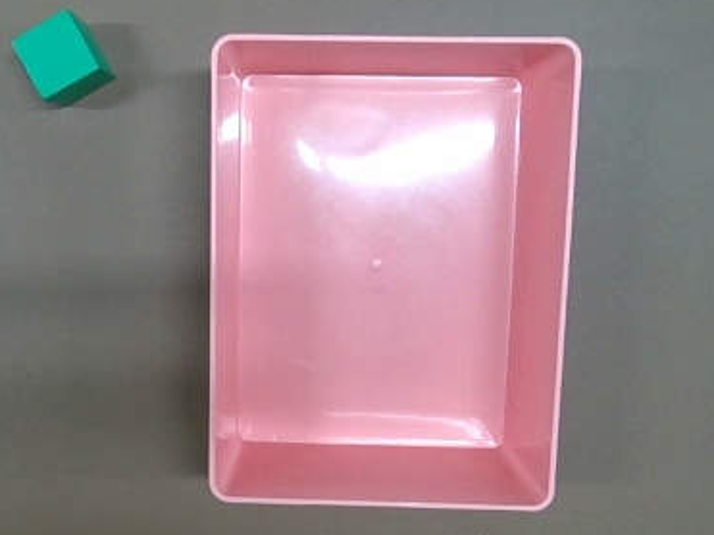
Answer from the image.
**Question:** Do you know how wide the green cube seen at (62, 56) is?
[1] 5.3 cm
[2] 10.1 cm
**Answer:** [1] 5.3 cm

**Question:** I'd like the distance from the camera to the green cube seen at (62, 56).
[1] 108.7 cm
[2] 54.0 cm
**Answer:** [2] 54.0 cm

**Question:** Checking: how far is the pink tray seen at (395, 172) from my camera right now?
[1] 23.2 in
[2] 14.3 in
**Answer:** [1] 23.2 in

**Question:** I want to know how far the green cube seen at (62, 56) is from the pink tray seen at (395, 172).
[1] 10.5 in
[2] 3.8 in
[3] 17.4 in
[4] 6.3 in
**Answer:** [1] 10.5 in

